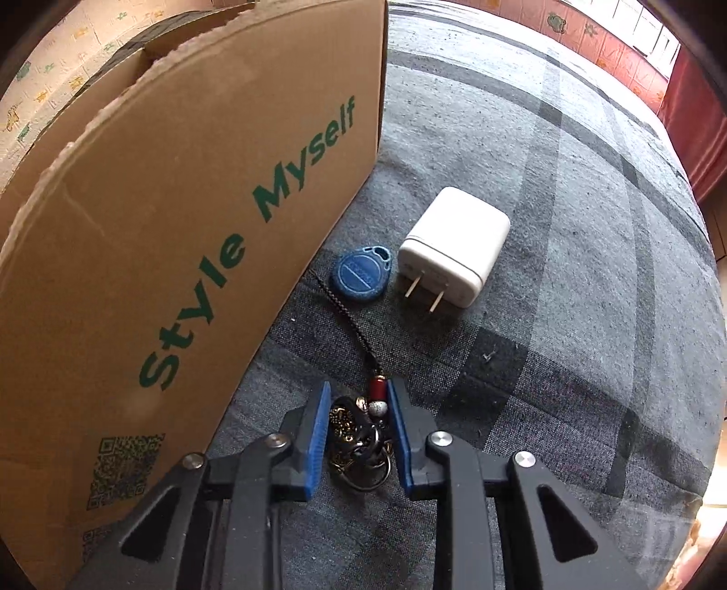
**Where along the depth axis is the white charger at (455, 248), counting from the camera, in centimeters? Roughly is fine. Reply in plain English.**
The white charger at (455, 248) lies at roughly 12 centimeters from the camera.

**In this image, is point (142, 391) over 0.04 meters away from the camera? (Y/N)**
Y

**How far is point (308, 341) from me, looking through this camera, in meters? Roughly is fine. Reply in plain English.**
The distance between the lens and point (308, 341) is 0.13 meters.

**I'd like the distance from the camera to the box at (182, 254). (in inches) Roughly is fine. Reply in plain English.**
Looking through the camera, the box at (182, 254) is about 2 inches away.

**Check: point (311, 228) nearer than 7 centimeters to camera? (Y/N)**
N

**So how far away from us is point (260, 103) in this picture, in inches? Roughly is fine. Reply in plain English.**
The depth of point (260, 103) is 2 inches.

